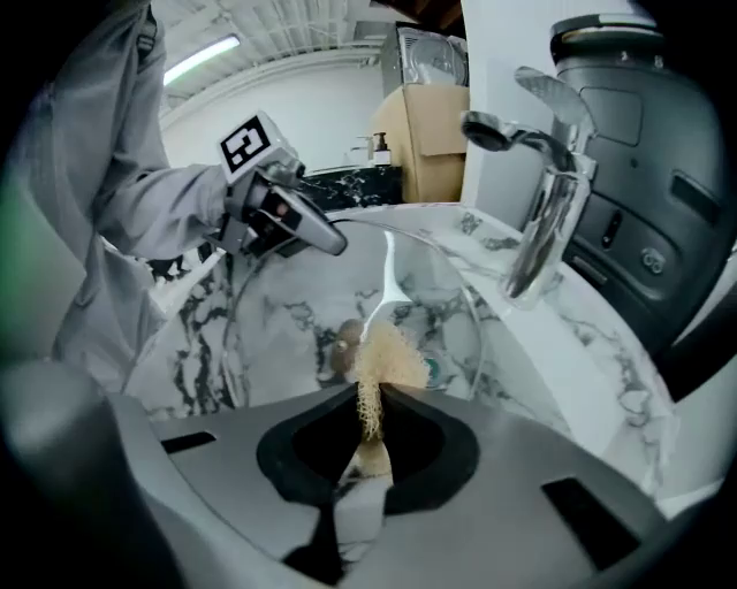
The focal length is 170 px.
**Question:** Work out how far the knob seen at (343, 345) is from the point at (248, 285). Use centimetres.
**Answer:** Approximately 21.4 centimetres

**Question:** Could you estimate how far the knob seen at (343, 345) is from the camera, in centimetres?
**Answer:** Approximately 20.1 centimetres

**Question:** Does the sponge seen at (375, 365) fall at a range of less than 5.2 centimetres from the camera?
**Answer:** No

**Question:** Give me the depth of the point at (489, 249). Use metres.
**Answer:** Approximately 0.234 metres

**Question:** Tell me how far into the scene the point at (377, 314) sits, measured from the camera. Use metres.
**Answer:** Approximately 0.330 metres

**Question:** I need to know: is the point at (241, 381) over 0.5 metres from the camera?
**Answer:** No

